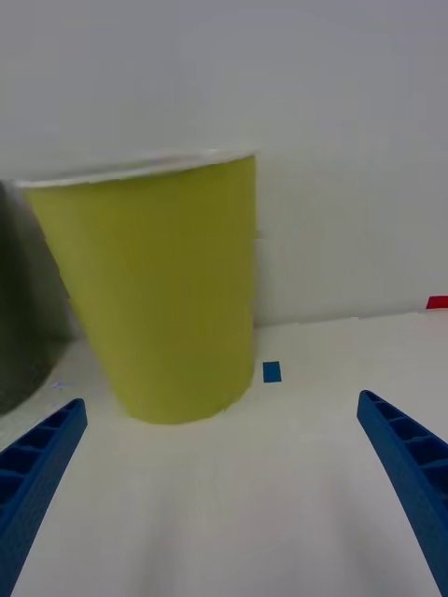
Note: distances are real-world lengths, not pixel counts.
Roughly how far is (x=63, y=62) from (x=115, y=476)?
390 mm

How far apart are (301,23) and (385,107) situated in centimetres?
11.8

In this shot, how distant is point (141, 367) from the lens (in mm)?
314

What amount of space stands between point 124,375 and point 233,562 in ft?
0.548

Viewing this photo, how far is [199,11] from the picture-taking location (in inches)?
13.36

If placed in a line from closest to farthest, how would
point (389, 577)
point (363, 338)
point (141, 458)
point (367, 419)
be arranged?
point (367, 419), point (389, 577), point (141, 458), point (363, 338)

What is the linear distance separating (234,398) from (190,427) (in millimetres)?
52

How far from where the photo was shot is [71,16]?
0.342m

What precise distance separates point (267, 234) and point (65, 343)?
31.4 cm

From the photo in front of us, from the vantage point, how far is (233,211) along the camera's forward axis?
0.279 meters

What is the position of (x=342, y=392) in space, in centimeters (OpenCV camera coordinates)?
(11.8, 9.2, 36.2)

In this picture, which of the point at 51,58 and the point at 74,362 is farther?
the point at 74,362

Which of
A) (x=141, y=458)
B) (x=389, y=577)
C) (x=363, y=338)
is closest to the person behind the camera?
(x=389, y=577)

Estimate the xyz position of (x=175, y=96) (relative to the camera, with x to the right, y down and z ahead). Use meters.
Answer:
(-0.048, -0.207, 0.370)

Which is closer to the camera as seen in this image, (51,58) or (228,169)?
(228,169)

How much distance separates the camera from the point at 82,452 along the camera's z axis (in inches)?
12.81

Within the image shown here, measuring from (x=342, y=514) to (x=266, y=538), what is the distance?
55mm

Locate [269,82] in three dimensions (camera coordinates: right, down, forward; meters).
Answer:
(0.047, -0.217, 0.364)

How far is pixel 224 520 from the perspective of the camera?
0.255 metres

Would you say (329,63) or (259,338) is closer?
(329,63)

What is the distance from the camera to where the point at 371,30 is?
34.4cm

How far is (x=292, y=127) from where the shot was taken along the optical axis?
383 mm

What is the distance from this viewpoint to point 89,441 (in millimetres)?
338
